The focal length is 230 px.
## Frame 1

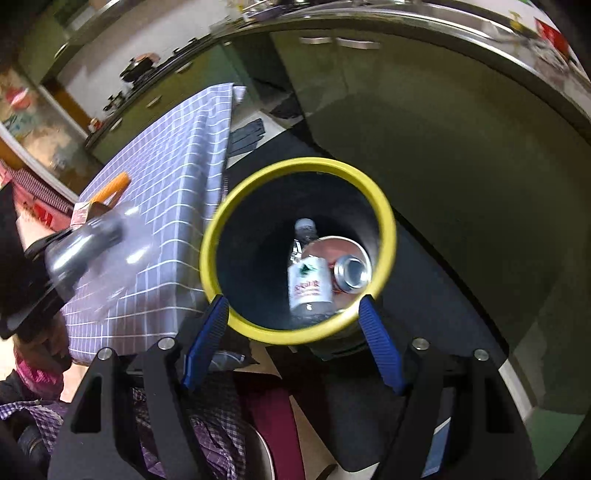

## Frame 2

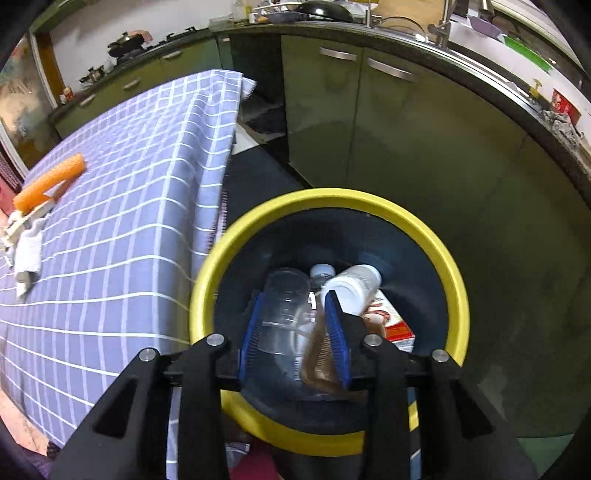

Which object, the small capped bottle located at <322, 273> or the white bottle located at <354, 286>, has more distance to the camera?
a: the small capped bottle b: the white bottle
a: the small capped bottle
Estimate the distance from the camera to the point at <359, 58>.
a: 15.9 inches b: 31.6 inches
a: 15.9 inches
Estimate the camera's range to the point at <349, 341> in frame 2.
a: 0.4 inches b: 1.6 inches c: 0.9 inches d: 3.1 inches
d: 3.1 inches
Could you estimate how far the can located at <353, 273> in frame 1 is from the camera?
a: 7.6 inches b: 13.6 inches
b: 13.6 inches
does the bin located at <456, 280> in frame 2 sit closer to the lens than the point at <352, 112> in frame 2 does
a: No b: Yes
b: Yes
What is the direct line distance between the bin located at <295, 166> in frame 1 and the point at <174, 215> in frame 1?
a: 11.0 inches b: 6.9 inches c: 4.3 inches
b: 6.9 inches
